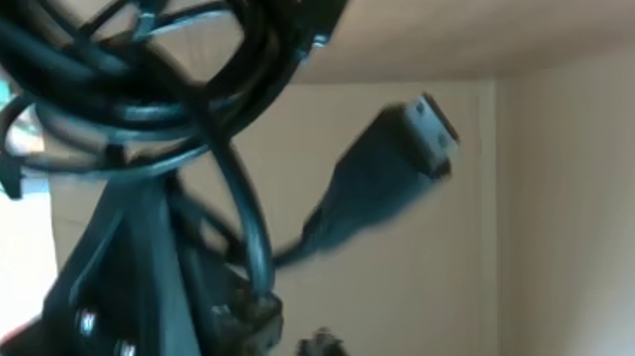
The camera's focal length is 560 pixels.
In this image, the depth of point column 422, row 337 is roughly 103.0 centimeters.
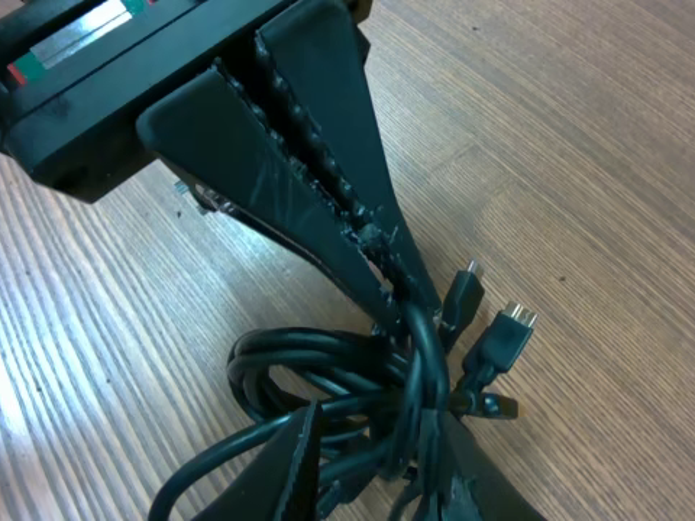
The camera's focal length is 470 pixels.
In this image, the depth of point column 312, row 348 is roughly 15.4 centimeters.
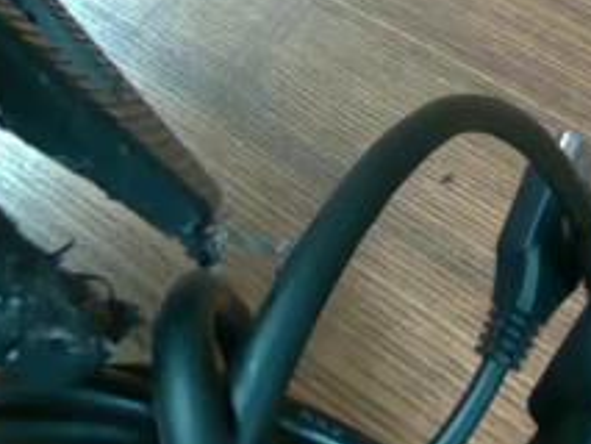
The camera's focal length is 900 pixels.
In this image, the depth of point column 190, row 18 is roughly 27.9 centimeters.
